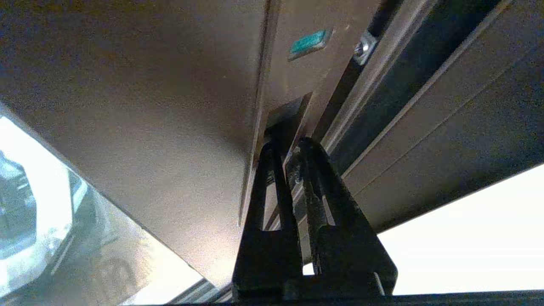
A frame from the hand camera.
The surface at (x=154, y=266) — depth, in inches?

37.6 inches

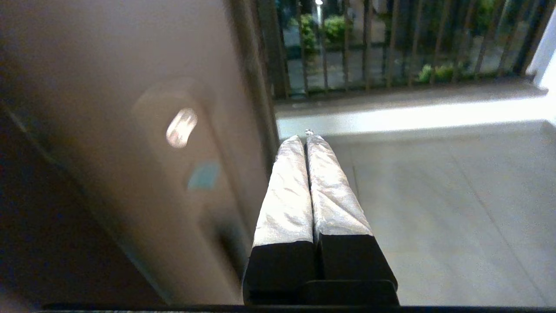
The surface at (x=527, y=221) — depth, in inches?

49.3 inches

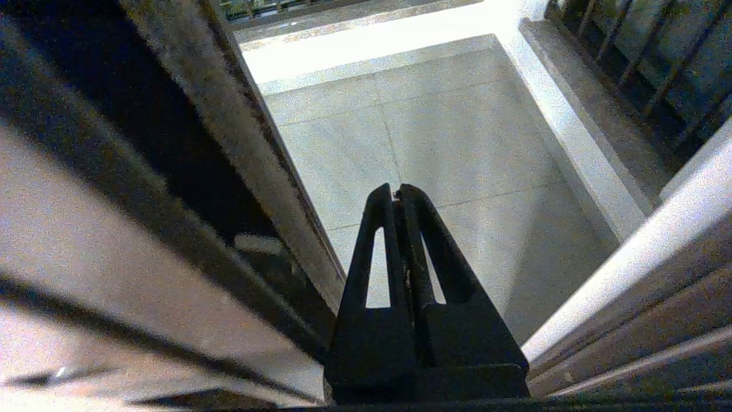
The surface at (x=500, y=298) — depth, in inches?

44.0 inches

